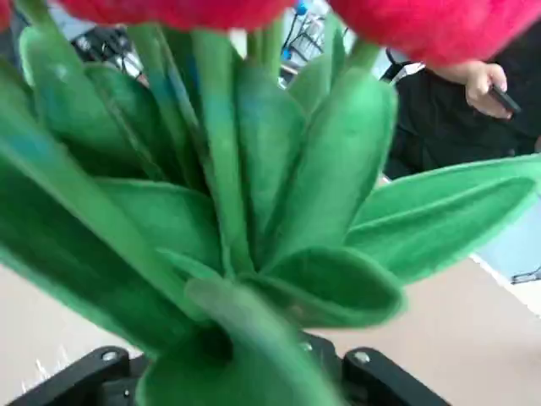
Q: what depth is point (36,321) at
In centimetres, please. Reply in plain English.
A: The camera sees point (36,321) at a depth of 51.3 centimetres.
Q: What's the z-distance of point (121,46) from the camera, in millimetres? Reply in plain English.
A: The depth of point (121,46) is 640 millimetres.
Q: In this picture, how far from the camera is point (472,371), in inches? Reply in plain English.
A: From the lens, point (472,371) is about 27.3 inches away.
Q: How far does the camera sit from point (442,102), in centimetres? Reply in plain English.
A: The depth of point (442,102) is 96.3 centimetres.
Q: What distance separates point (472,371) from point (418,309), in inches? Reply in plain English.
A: The distance from point (472,371) to point (418,309) is 6.9 inches.
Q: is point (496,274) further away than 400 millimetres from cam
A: Yes
